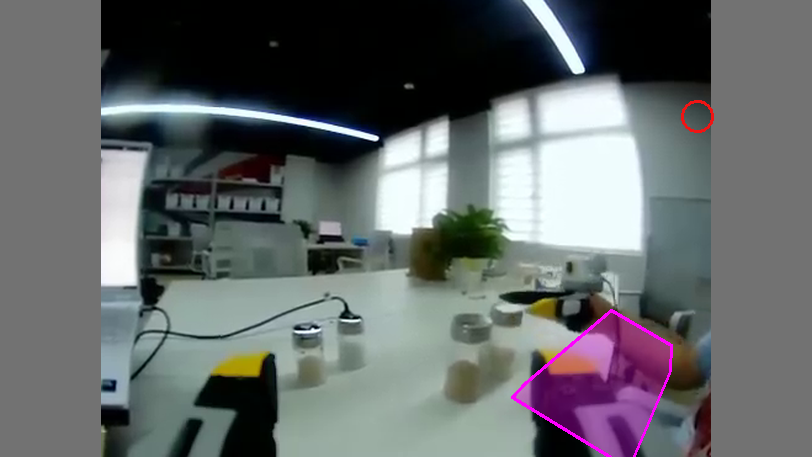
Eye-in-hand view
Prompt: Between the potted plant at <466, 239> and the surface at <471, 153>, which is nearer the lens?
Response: the potted plant at <466, 239>

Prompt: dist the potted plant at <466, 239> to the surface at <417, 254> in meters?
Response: 0.30 m

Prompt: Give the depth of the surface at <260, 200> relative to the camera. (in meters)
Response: 4.44 m

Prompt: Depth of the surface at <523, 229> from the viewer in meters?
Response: 2.53 m

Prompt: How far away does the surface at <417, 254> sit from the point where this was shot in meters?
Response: 1.30 m

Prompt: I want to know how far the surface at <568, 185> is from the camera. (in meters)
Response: 2.15 m

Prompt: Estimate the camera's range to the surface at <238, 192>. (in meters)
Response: 4.22 m

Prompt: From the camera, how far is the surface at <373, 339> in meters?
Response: 0.52 m

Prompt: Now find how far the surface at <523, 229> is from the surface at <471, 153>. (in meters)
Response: 1.18 m

